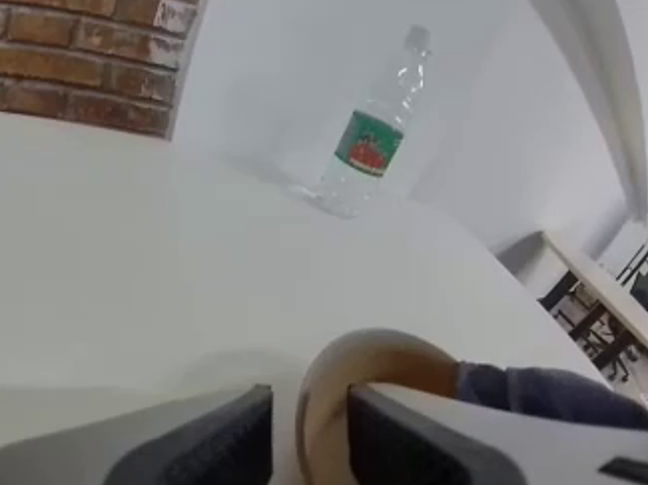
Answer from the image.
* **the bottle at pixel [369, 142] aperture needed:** 0.05 m
